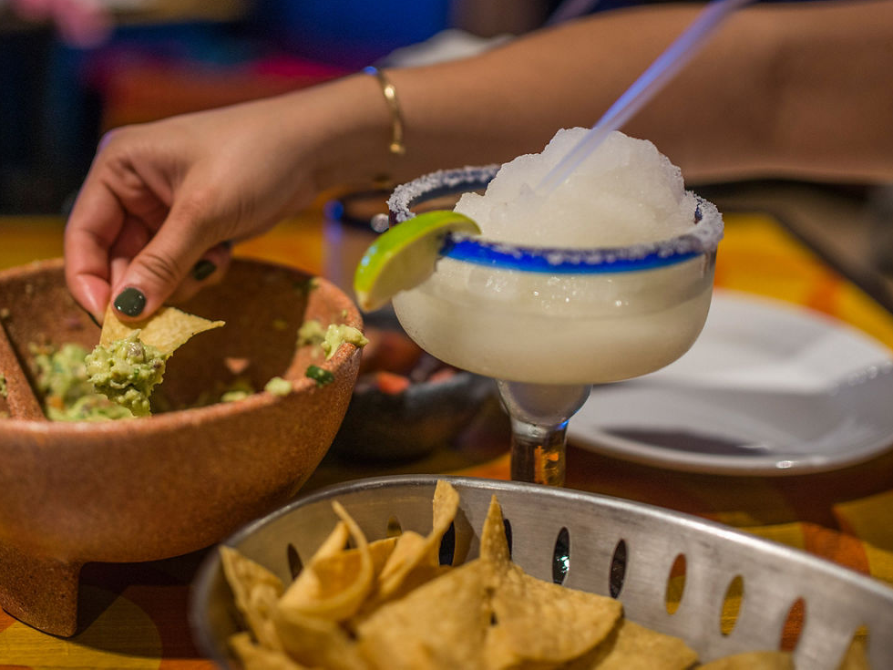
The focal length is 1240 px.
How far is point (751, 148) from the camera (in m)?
0.74
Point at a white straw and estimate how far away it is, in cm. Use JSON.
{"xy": [651, 79], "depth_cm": 45.5}
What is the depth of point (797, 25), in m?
0.70
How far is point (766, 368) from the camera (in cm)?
71.3
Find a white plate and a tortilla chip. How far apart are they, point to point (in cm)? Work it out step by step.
White plate: at (756, 398), depth ≈ 67.7 cm
Tortilla chip: at (157, 328), depth ≈ 52.2 cm
Difference across the image ≈ 30.1 cm
Depth difference = 67.7 − 52.2 = 15.5 cm
Distance = √(difference across the image² + depth difference²) = √(30.1² + 15.5²) = 33.9 cm
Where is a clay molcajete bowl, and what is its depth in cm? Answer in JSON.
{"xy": [121, 460], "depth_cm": 41.1}
